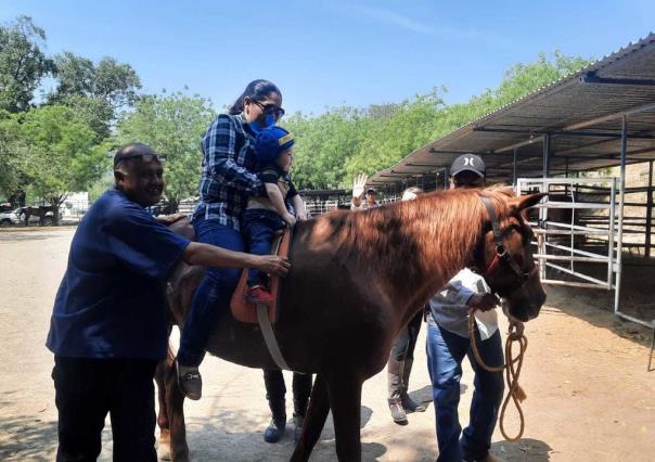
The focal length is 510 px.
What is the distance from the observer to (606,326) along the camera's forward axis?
24.2 feet

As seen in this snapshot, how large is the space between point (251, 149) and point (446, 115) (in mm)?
32513

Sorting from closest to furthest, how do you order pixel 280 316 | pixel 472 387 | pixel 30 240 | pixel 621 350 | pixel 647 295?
1. pixel 280 316
2. pixel 472 387
3. pixel 621 350
4. pixel 647 295
5. pixel 30 240

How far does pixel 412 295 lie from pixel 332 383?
645mm

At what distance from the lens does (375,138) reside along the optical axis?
3800 cm

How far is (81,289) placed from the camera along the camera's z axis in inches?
87.1

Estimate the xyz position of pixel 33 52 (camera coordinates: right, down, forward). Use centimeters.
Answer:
(-3097, -1876, 5369)

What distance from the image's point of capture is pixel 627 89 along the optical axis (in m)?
6.64

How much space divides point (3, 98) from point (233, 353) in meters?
35.5

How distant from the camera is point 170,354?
360cm

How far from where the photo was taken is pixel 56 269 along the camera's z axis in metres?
13.8

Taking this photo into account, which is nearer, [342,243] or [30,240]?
[342,243]

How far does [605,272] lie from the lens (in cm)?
1198

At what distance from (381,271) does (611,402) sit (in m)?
3.21

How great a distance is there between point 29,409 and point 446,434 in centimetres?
352

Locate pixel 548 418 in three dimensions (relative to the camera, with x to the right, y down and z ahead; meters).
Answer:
(1.84, 1.56, 4.25)

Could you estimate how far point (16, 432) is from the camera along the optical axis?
390 cm

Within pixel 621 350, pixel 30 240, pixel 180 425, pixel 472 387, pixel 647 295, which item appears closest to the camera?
pixel 180 425

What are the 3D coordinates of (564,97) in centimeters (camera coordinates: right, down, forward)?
(329, -186, 709)

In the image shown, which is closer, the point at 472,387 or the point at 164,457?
the point at 164,457

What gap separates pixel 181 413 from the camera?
3.43 m

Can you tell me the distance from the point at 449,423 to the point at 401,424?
1236mm

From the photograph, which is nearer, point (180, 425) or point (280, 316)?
point (280, 316)
